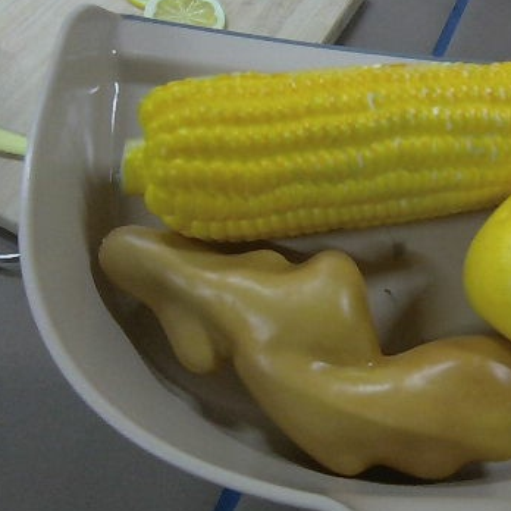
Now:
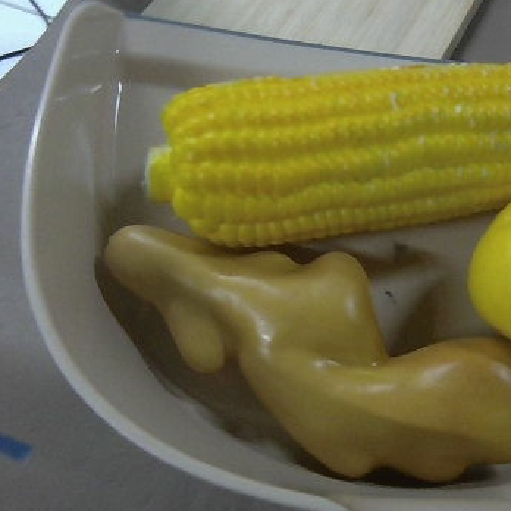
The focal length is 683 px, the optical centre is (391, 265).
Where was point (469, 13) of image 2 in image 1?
hidden
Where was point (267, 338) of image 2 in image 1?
moved
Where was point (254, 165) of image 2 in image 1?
moved
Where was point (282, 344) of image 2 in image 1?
moved
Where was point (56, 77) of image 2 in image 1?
moved
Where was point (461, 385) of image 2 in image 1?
moved
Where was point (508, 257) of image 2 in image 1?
moved
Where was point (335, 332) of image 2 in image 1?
moved
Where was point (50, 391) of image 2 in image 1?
out of view
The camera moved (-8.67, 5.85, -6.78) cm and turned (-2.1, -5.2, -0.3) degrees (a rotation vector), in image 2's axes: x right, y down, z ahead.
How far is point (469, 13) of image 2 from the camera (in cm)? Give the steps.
In image 1: hidden, so can't triangulate
Depth by eye ≈ 56.9 cm
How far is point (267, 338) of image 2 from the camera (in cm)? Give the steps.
In image 1: it moved, so can't triangulate
Depth by eye ≈ 16.4 cm
